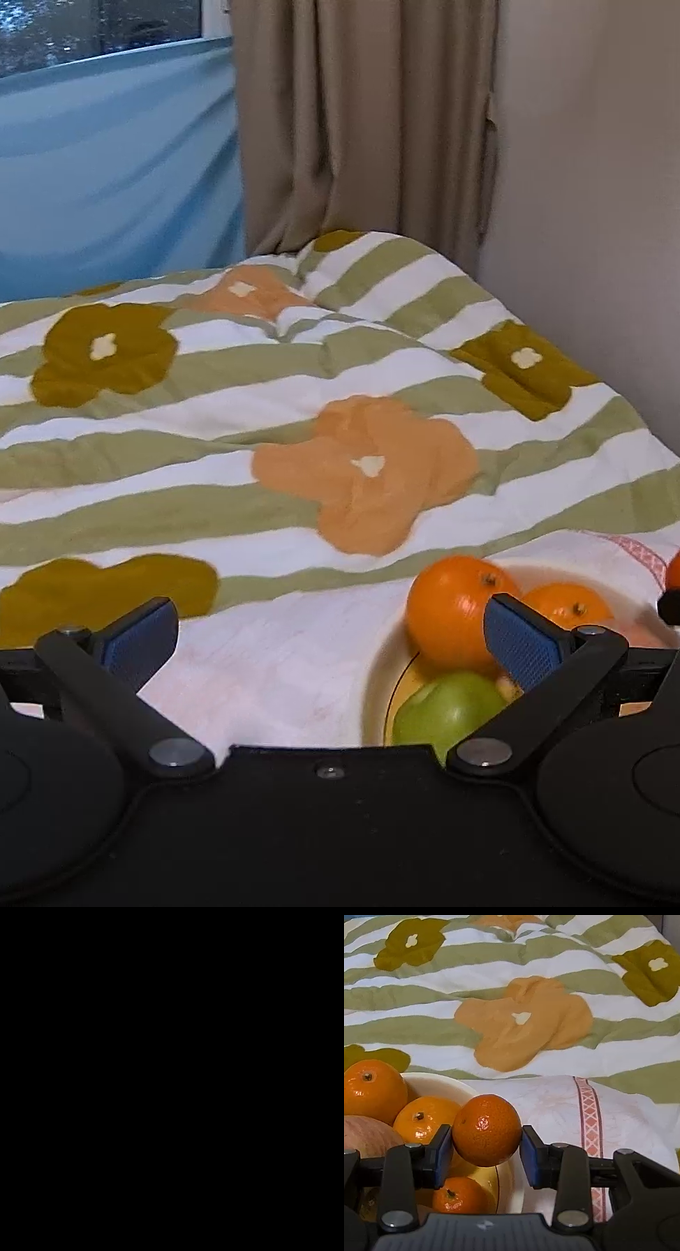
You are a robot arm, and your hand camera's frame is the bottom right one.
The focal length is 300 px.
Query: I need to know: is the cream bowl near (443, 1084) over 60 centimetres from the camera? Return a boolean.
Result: false
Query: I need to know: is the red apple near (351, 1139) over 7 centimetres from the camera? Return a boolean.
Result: true
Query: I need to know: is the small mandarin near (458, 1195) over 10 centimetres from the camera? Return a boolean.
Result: true
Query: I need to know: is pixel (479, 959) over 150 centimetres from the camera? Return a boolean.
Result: false
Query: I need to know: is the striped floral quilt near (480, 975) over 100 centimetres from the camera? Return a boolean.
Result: false
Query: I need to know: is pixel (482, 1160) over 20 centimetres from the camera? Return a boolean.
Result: false
